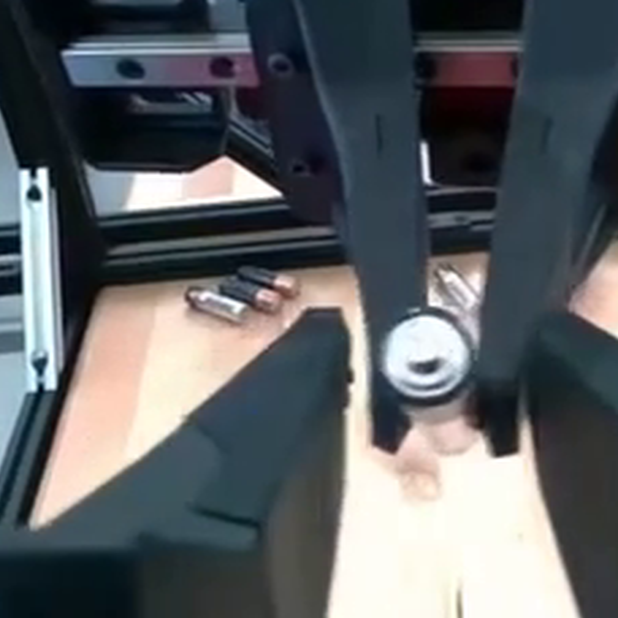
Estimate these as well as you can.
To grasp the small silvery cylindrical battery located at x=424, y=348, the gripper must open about 1 cm.
